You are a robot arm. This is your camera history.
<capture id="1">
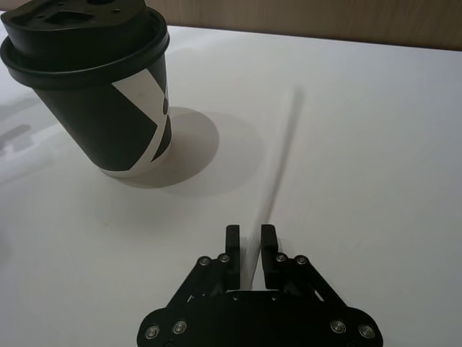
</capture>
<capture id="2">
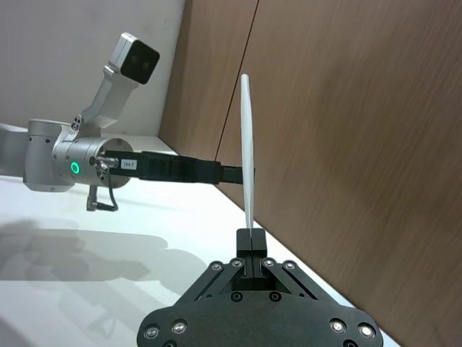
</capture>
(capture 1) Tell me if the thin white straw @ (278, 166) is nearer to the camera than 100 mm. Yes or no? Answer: No
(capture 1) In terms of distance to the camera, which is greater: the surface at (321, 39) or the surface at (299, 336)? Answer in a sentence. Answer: Between the surface at (321, 39) and the surface at (299, 336), the greater distance from the camera belongs to the surface at (321, 39).
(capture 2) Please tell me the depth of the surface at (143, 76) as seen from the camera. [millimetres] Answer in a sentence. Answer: The z-distance from the camera to the surface at (143, 76) is 320 mm.
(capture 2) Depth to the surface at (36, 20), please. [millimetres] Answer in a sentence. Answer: Looking through the camera, the surface at (36, 20) is about 699 mm away.
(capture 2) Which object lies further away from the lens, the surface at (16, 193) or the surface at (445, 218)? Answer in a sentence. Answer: Given the surface at (16, 193) and the surface at (445, 218), the farther one from the lens is the surface at (16, 193).
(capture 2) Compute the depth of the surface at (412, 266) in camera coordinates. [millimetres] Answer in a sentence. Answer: The photo places the surface at (412, 266) at a depth of 409 mm.
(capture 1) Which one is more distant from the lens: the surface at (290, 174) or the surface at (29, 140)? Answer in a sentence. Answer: Between the surface at (290, 174) and the surface at (29, 140), the one lying at greater depth is the surface at (29, 140).
